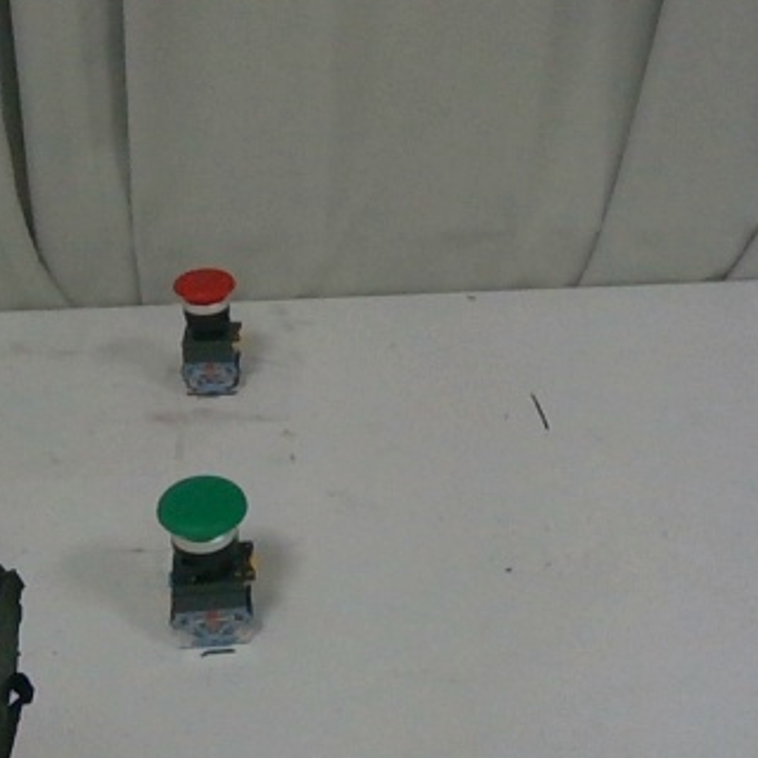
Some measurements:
From the tips of the fingers, how far is it to the green button at pixel (204, 562)? Measure in inches. Just the number. 12.1
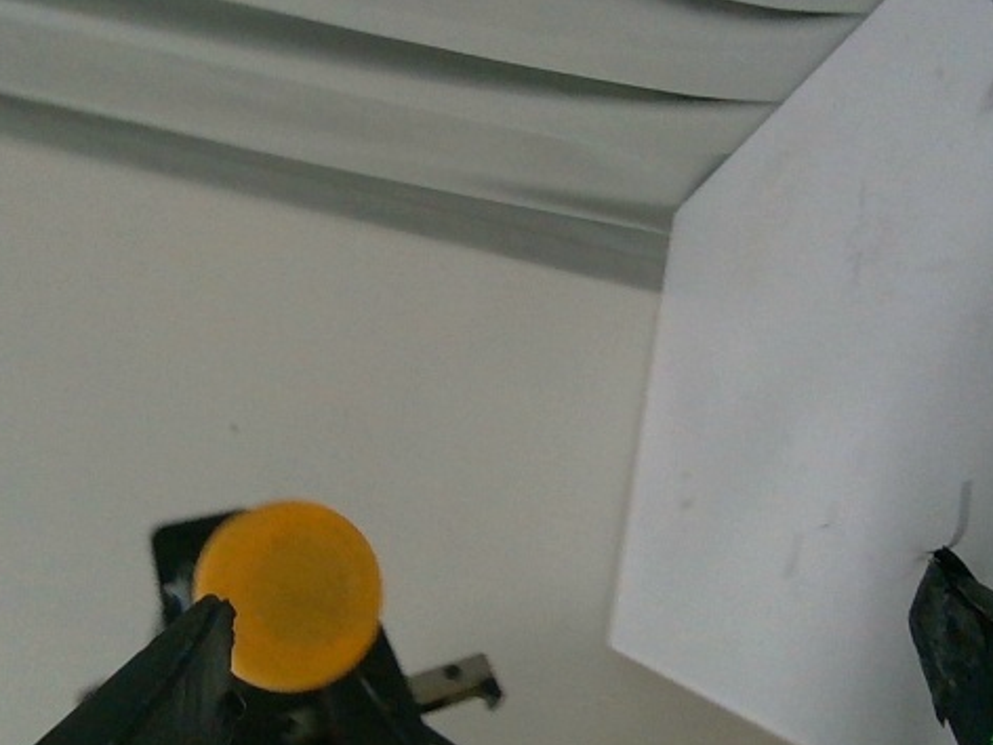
From the tips of the fingers, how far is it to the round cap at pixel (289, 596)? Measure in inches. Just the number. 3.9
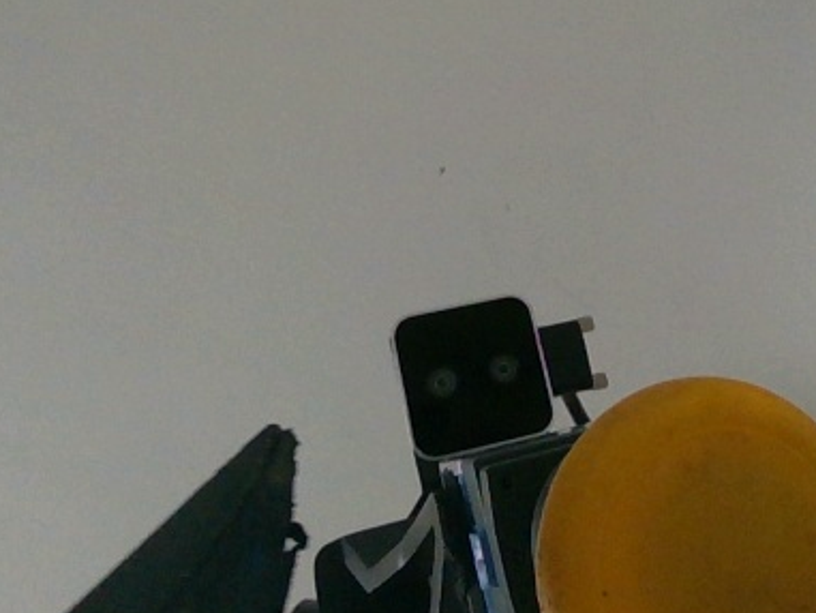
From the tips of the fingers, how far is it to the yellow cap at pixel (705, 560)? Measure in inches. Just the number. 0.8
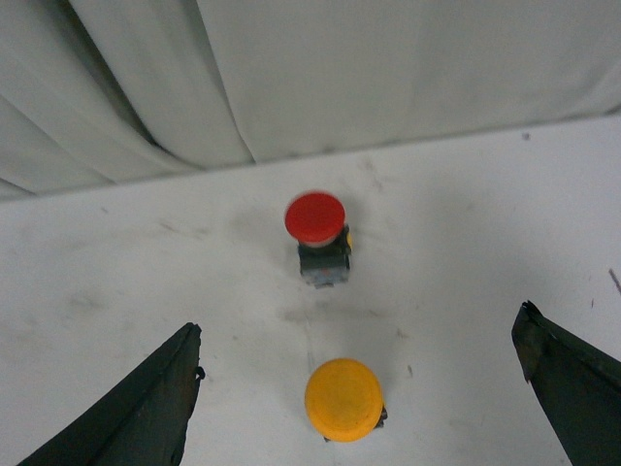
From the tips of the fingers, how far is it to the red button at pixel (317, 236)? Measure in inches. Just the number. 5.4
